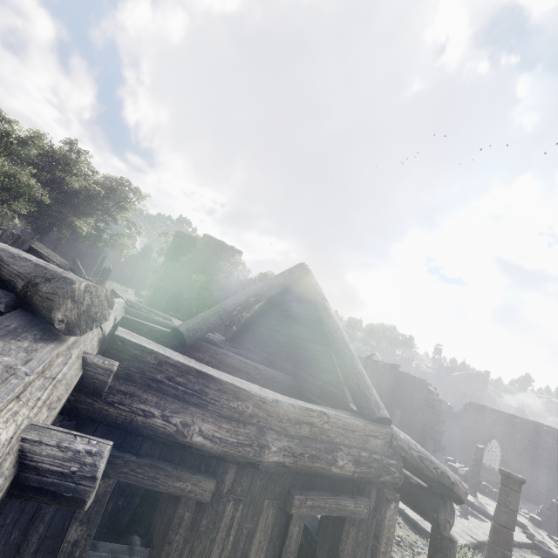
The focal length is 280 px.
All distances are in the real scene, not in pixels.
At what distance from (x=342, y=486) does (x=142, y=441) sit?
9.40ft

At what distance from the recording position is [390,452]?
4.40 meters

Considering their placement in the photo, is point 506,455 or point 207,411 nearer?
point 207,411

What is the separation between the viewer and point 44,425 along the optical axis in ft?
4.87

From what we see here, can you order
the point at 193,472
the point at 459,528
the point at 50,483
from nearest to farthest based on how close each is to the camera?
the point at 50,483
the point at 193,472
the point at 459,528

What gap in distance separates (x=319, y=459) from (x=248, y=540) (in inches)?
48.4

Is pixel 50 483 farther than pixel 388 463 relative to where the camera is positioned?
No

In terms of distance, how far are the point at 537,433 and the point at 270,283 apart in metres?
35.3

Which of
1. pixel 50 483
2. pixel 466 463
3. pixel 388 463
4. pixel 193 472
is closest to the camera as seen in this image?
pixel 50 483

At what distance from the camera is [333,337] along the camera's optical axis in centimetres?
608

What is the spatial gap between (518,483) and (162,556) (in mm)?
10234

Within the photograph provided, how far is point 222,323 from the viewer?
6.04m

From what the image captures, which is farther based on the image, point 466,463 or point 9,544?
point 466,463

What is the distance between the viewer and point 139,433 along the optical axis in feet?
9.68

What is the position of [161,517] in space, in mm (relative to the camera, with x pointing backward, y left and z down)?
(-3227, 1356, 2758)

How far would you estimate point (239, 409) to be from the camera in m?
3.40

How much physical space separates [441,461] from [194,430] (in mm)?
27582

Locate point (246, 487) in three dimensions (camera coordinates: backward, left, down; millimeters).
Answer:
(-3385, 397, 2533)

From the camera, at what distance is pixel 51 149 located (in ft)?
45.9

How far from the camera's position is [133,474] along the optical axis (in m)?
2.85

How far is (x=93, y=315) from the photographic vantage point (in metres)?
2.29

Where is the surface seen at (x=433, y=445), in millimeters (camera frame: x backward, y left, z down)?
(-25281, -14023, 15050)

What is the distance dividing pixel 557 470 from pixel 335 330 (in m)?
34.4
